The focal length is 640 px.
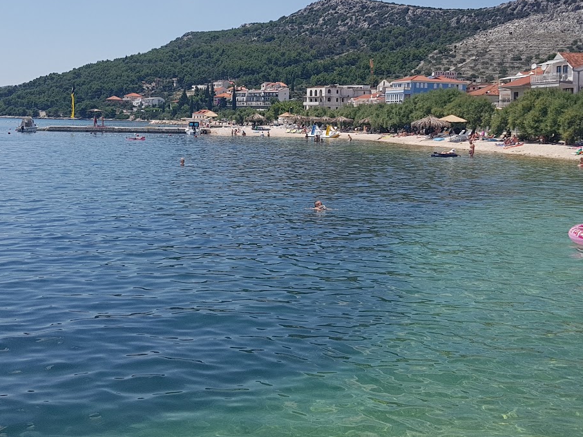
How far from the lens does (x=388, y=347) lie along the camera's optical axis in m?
13.1

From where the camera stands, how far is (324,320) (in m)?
14.7

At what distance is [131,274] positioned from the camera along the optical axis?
18.7 m

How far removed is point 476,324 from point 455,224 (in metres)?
13.4

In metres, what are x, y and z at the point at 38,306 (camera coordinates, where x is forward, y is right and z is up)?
(15.54, -5.89, -2.02)

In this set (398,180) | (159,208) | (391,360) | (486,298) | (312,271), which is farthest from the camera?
(398,180)

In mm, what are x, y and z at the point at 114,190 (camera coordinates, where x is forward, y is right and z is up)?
(38585, -10469, 1703)

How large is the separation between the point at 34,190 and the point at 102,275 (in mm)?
21946

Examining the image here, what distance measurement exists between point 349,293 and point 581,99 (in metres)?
64.7

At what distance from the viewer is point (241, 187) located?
135 ft

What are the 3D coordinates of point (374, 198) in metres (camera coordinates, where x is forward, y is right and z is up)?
(35.57, 4.62, 1.14)

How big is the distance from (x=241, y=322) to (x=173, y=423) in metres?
4.76

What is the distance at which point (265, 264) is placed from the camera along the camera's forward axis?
793 inches

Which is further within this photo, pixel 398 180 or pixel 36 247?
pixel 398 180

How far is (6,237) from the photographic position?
78.0ft

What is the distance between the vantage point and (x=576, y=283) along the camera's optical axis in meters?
18.0

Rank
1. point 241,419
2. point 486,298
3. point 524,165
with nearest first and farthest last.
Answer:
1. point 241,419
2. point 486,298
3. point 524,165

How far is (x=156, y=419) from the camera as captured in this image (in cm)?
1003

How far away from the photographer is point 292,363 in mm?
12247

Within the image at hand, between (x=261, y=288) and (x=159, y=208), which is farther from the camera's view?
(x=159, y=208)

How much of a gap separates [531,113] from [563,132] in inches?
243

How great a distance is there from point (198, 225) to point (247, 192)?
37.9 ft

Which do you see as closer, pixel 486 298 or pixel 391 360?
pixel 391 360
